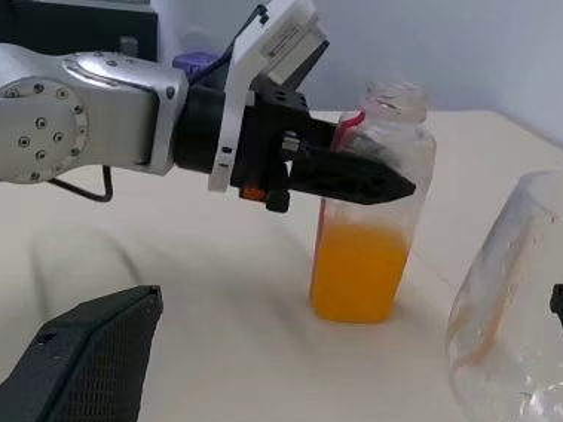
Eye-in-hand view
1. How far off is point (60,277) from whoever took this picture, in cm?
38.7
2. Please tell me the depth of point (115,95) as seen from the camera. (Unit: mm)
304
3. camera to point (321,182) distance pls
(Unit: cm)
32.9
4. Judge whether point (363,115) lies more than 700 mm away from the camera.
no
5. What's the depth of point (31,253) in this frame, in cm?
40.7
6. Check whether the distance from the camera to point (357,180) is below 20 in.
yes
